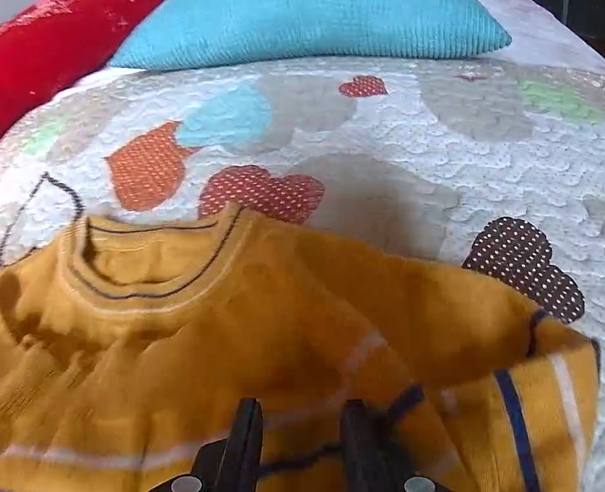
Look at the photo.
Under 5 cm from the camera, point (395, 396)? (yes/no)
no
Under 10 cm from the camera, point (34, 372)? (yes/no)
no
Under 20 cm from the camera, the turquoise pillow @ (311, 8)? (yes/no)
no
